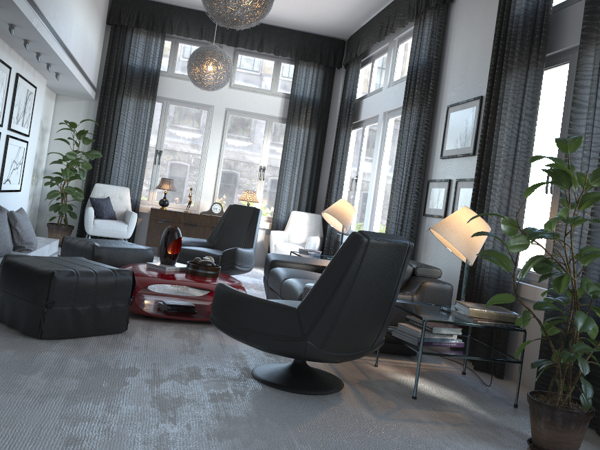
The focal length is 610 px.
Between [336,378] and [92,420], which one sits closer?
[92,420]

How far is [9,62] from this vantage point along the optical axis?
17.0ft

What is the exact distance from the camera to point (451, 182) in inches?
197

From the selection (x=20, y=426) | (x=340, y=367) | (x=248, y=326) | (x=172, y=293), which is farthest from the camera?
(x=172, y=293)

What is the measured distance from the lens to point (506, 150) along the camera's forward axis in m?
4.00

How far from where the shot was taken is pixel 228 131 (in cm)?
832

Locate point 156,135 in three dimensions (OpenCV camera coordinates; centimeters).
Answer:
(-192, -120, 812)

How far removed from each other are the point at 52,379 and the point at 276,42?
21.0ft

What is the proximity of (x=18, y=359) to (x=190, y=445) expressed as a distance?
115cm

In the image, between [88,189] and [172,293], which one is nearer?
[172,293]

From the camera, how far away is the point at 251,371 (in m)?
3.18

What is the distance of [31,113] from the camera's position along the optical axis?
6171 mm

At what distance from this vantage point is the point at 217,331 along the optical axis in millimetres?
3976

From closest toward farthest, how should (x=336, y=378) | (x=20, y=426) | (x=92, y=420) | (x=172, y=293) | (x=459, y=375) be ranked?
(x=20, y=426) < (x=92, y=420) < (x=336, y=378) < (x=459, y=375) < (x=172, y=293)

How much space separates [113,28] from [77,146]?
166 centimetres

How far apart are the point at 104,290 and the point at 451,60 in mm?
3554

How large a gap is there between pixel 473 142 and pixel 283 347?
2.65m

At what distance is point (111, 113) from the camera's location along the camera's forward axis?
781 cm

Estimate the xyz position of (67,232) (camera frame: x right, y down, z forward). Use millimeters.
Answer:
(-2809, 94, 7361)

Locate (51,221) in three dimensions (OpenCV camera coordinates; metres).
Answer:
(-3.22, -0.04, 7.88)

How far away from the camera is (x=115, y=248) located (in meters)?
4.87

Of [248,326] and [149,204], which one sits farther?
[149,204]

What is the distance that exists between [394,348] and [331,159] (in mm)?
4571
